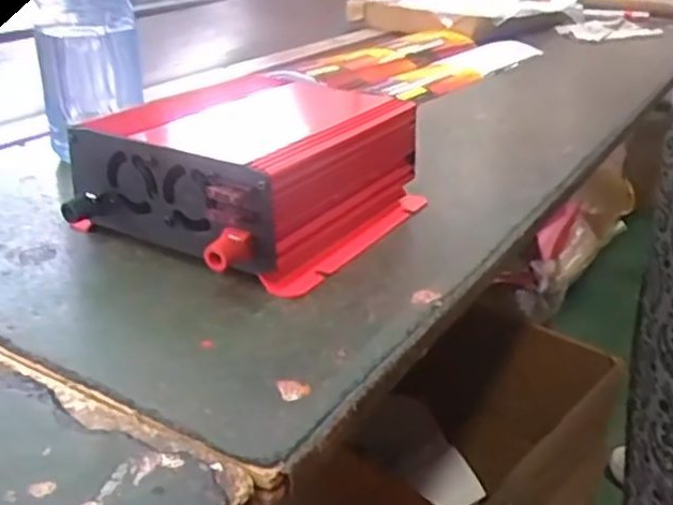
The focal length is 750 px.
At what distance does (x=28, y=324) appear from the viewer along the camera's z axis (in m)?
0.350

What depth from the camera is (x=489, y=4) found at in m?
1.291

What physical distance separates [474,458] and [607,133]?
483 millimetres

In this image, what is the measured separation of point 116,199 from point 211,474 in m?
0.199

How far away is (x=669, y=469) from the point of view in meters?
0.900

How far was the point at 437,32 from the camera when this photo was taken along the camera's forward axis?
997 mm

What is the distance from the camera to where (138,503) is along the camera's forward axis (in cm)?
25.4

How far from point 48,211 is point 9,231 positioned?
34 millimetres

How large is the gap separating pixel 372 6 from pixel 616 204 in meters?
0.635

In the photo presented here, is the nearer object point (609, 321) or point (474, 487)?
point (474, 487)

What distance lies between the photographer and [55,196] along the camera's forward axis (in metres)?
0.491

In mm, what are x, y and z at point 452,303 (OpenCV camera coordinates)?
(60, 27, 392)

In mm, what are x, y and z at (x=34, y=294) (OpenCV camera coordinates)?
(-152, 21, 376)

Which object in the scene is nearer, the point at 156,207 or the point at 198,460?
the point at 198,460

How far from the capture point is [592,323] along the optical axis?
176.1 cm

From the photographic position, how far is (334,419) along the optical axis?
30.1cm

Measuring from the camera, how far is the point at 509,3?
1.333m

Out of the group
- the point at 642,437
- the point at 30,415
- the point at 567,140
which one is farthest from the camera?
the point at 642,437

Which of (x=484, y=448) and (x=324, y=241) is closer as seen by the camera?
(x=324, y=241)

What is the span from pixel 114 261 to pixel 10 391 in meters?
0.118

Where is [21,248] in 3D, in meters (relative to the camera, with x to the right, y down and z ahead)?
(-0.176, -0.002, 0.419)

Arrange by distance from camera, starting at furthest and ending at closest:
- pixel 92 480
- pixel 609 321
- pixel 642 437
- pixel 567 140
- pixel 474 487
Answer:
pixel 609 321, pixel 474 487, pixel 642 437, pixel 567 140, pixel 92 480

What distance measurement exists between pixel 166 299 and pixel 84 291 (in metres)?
0.042
